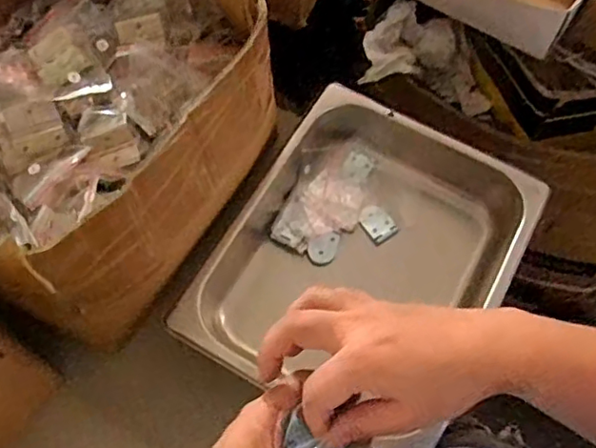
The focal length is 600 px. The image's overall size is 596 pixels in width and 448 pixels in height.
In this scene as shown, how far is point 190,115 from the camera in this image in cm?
43.2

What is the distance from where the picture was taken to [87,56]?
1.708ft

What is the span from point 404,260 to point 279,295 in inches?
5.51

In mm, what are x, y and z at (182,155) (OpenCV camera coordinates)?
(-85, -50, 443)

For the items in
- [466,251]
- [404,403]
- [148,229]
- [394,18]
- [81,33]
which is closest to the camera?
[404,403]

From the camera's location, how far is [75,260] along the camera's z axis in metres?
0.42

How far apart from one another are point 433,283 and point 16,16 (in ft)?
1.60

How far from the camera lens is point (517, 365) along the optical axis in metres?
0.34

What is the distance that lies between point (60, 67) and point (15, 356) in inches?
9.76

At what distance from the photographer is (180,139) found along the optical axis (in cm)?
43.2

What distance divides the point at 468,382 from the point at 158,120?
0.33 meters

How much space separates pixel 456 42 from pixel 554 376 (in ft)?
1.66

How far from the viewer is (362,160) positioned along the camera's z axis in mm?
683

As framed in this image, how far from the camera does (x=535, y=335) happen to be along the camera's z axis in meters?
0.36

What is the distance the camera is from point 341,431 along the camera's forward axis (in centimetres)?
36.1

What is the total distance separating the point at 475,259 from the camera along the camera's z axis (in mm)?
626

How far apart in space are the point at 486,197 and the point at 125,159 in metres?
0.38

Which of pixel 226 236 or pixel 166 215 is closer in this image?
pixel 166 215

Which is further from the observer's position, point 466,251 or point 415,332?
point 466,251

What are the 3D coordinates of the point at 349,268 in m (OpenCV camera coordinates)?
(0.056, 0.048, 0.647)

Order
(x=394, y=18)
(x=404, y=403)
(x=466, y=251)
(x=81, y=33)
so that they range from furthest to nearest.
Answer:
(x=394, y=18)
(x=466, y=251)
(x=81, y=33)
(x=404, y=403)

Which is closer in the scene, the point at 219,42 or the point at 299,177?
the point at 219,42

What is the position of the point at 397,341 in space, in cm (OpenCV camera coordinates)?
(5.6, 6.6, 33.9)
